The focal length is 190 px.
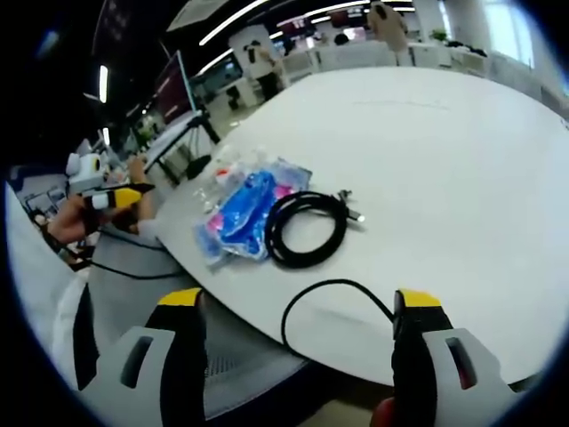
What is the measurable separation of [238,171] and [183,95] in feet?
1.339

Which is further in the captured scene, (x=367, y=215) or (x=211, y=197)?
(x=211, y=197)

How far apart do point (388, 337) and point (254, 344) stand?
0.138m

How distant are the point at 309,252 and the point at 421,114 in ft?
1.337

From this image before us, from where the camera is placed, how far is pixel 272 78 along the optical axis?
2.702 meters

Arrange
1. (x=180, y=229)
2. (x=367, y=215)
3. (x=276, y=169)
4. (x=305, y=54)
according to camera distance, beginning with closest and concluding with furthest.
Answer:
(x=367, y=215)
(x=276, y=169)
(x=180, y=229)
(x=305, y=54)

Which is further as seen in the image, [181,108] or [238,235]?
[181,108]

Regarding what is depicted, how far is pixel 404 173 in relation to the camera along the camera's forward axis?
0.799ft

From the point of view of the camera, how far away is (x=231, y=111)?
12.677 feet

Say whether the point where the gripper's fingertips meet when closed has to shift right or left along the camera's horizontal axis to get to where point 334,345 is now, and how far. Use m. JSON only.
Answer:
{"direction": "right", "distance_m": 0.028}

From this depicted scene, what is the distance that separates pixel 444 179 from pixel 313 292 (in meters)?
0.239

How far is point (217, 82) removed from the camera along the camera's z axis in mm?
3466

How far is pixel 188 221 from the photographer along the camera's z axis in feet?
1.213

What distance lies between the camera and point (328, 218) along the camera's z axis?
244 mm

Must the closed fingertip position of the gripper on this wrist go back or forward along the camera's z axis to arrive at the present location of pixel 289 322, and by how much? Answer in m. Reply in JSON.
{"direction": "forward", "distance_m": 0.046}

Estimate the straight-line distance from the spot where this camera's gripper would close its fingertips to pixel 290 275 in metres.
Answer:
0.088

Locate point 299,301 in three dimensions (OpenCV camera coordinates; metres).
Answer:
(0.006, 0.100, 0.187)

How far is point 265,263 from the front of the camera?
0.768 ft

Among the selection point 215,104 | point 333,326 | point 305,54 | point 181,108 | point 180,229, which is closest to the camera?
point 333,326

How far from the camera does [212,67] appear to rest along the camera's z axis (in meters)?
3.235

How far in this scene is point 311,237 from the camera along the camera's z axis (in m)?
0.235

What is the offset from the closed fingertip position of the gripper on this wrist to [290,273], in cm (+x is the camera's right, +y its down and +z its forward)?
(-1.5, 2.1, 8.5)

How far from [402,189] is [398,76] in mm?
668

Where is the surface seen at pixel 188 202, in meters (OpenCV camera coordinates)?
(-0.263, -0.016, 0.425)

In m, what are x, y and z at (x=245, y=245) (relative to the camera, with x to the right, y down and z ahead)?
(-0.063, 0.048, 0.241)

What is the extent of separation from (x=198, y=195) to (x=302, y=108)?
16.55 inches
